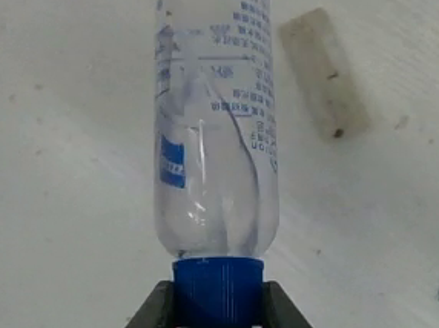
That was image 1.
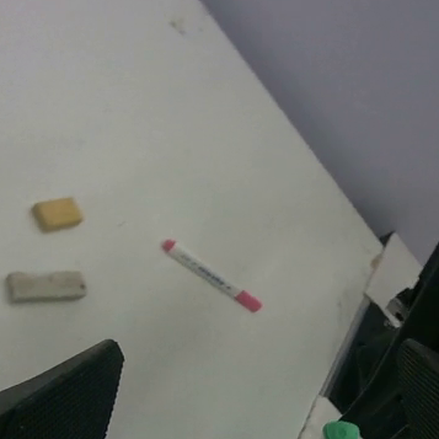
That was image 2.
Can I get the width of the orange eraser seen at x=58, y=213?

About 3.7cm

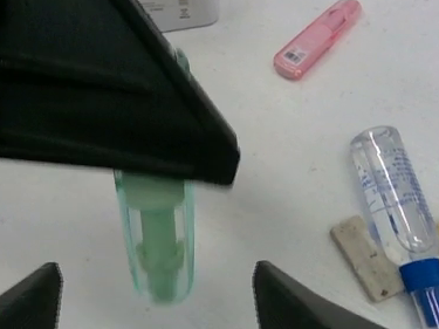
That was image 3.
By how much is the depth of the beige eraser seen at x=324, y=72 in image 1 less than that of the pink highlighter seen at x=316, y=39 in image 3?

10.5cm

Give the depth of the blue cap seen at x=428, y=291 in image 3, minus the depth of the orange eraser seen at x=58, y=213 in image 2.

-12.5cm

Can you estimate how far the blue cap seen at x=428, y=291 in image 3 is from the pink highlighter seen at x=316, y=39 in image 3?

About 20.6cm

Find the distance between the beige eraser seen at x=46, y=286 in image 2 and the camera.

About 35.8cm

